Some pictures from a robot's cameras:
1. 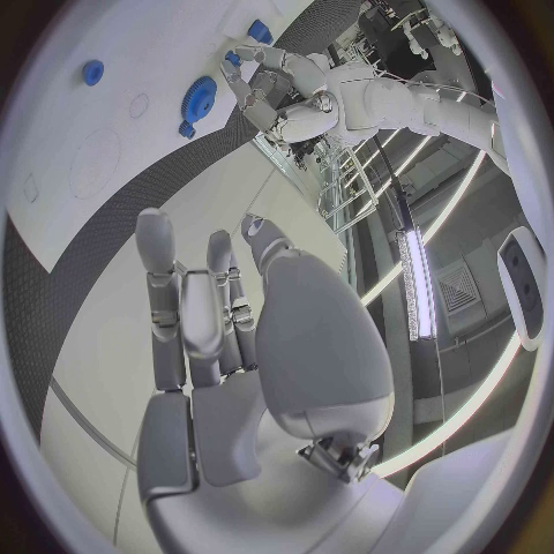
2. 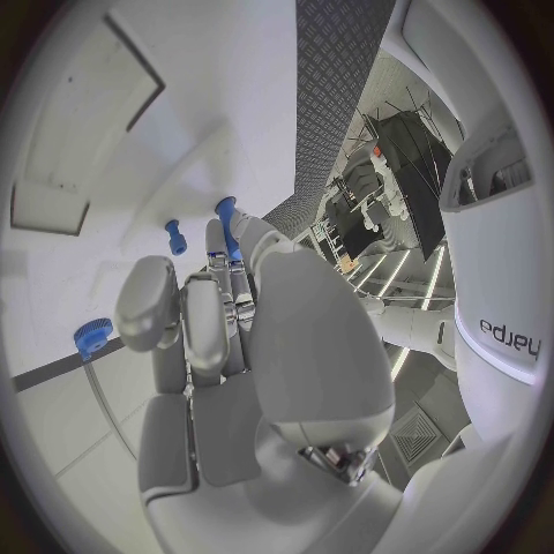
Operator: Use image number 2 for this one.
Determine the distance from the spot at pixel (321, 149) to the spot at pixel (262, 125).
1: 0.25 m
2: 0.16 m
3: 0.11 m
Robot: 3
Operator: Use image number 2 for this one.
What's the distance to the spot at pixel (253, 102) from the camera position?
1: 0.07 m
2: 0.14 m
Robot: 1
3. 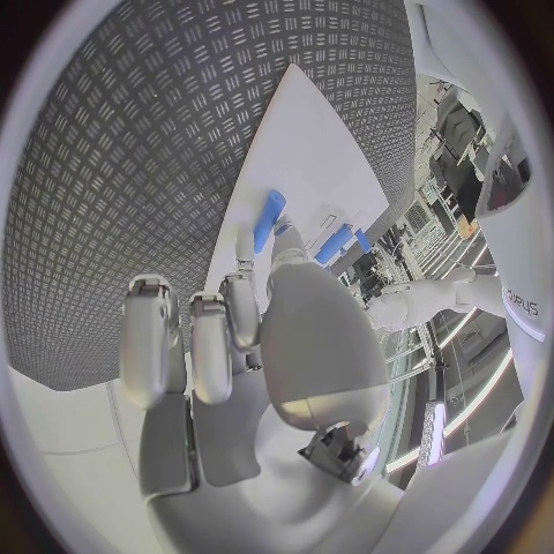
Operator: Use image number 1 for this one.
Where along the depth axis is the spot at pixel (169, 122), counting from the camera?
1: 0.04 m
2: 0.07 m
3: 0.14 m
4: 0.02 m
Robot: 3
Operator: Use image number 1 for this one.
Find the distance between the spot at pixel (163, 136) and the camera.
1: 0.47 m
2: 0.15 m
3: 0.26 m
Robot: 2
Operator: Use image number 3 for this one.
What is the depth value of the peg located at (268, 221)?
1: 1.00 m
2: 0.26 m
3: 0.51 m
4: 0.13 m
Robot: 4
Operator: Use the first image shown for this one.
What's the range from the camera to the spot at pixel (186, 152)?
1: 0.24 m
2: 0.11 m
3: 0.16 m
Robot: 1
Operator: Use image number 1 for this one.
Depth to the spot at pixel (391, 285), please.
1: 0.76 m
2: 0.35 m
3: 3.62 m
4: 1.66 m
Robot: 4
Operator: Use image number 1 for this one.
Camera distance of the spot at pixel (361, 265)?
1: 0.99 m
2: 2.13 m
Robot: 2
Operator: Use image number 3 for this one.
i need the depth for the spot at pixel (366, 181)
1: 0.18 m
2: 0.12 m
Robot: 1
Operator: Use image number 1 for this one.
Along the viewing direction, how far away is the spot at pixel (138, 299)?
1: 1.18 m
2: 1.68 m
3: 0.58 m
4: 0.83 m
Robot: 3
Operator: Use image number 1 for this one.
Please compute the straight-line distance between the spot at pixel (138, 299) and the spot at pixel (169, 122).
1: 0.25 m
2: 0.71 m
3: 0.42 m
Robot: 2
